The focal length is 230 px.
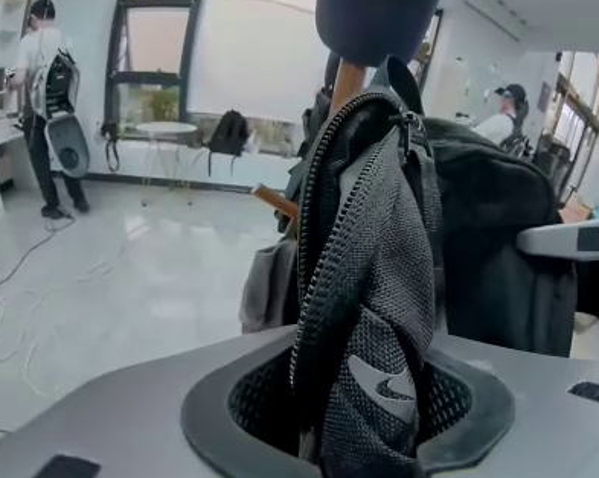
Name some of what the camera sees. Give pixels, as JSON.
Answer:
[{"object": "mesh strap", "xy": [372, 343]}]

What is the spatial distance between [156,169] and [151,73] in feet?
3.271

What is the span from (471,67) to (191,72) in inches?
110.96

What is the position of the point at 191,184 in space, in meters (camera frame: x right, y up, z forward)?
(-1.109, 0.525, 2.249)

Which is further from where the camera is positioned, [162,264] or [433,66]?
[433,66]

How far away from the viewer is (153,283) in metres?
1.218

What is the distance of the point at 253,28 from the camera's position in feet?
5.739

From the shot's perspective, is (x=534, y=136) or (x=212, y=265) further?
(x=534, y=136)

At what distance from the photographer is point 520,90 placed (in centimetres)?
112.0

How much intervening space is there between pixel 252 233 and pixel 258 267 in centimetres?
150.1

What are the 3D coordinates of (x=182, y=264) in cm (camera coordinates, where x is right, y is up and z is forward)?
(-72.1, -16.2, 138.8)

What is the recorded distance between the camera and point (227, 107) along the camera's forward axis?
2.119 m

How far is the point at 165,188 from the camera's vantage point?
7.300 ft

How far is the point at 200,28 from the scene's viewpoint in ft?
5.544

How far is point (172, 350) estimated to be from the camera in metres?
0.925

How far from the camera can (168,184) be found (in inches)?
87.57

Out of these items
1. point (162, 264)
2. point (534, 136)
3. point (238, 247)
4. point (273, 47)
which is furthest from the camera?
point (534, 136)

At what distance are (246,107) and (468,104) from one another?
2281 millimetres
